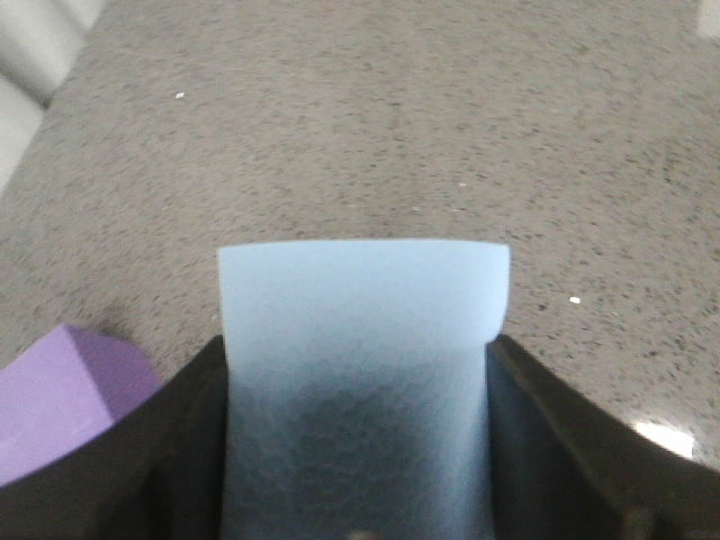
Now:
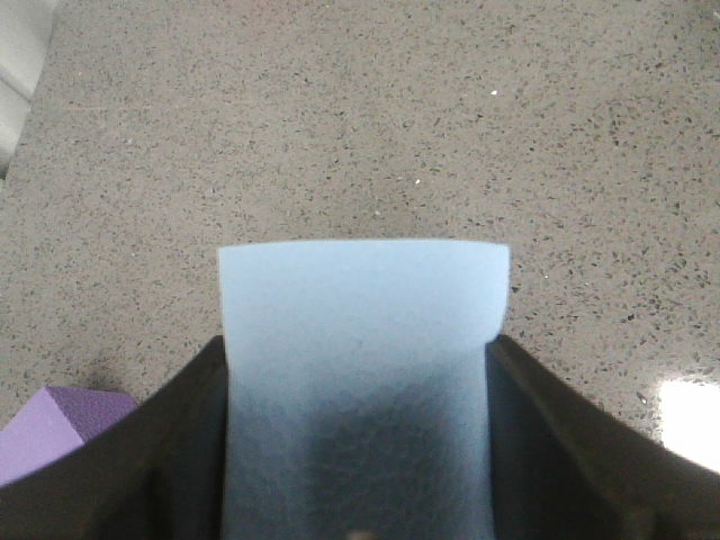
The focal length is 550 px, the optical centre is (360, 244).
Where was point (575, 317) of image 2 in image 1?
[597, 344]
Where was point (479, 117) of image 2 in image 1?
[535, 131]
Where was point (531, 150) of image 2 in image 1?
[582, 173]
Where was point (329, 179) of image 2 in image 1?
[372, 167]
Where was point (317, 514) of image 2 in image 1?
moved
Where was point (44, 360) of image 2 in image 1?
[58, 298]
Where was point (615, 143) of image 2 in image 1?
[667, 180]
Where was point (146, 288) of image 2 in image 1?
[172, 244]
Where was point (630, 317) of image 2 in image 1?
[652, 353]
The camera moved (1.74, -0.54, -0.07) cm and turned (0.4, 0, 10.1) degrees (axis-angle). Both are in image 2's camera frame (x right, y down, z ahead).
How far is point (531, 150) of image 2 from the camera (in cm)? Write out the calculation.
Same point in image 1: (582, 173)
Lens distortion: small
With the camera's turn undone = (582, 173) rotated by (-0.4, 0, -10.1) degrees = (566, 139)
Shift in x = 566 - 531 = 35 px
Pixels from centre = 566 - 360 = 206 px
Depth = (focal length · move right - pixels from centre · move ahead) / shift = (550 · 1.74 - 206 · (-0.07)) / 35 = (957 - (-14.42)) / 35 = 971.42 / 35 = 27.8 cm
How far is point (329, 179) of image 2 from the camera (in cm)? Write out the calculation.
Same point in image 1: (372, 167)
Lens distortion: small
With the camera's turn undone = (372, 167) rotated by (-0.4, 0, -10.1) degrees = (359, 170)
Shift in x = 359 - 329 = 30 px
Pixels from centre = 359 - 360 = -1 px
Depth = (focal length · move right - pixels from centre · move ahead) / shift = (550 · 1.74 - (-1) · (-0.07)) / 30 = (957 - 0.07) / 30 = 956.93 / 30 = 31.9 cm
